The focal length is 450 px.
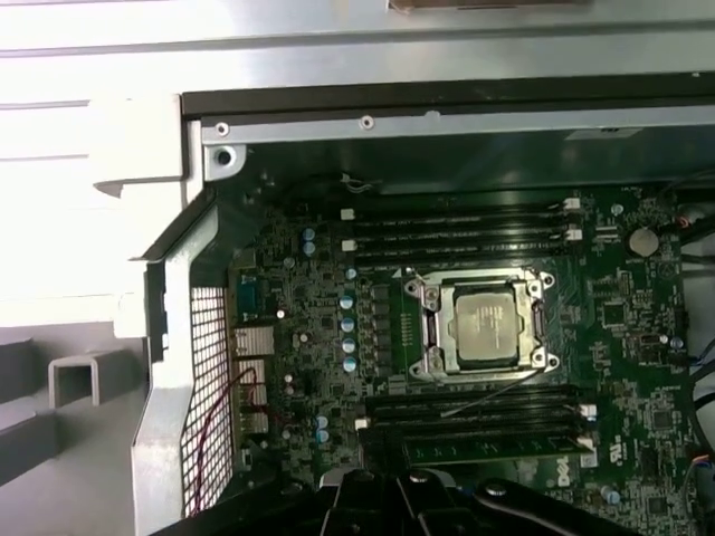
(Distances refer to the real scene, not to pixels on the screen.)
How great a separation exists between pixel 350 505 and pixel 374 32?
0.325 m

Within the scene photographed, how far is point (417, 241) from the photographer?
29.9cm

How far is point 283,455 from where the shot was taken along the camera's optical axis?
29.5 centimetres

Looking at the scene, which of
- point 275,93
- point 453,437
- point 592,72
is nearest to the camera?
point 275,93

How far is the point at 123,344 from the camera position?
0.311m

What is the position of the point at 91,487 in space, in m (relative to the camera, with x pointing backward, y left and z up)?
(-0.307, 0.185, -0.150)

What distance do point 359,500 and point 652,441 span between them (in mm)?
294

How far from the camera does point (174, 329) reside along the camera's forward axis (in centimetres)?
16.3

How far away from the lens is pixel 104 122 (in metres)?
0.150

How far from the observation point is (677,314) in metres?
0.301

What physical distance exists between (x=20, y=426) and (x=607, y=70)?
0.479 meters

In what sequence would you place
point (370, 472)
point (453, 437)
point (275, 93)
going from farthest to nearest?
1. point (453, 437)
2. point (275, 93)
3. point (370, 472)

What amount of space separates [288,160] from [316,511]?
0.442ft

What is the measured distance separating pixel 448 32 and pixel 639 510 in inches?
14.35

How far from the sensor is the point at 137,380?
1.021ft

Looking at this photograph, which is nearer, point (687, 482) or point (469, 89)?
point (469, 89)

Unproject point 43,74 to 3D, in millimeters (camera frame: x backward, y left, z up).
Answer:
(-319, 227, 145)

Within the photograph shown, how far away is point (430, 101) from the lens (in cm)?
15.1

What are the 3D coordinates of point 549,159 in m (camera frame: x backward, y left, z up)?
(-0.237, -0.104, 0.061)

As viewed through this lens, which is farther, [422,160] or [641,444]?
[641,444]

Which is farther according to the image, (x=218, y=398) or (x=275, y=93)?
(x=218, y=398)

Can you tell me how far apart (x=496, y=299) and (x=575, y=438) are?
10.3 cm

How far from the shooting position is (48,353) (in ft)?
1.015
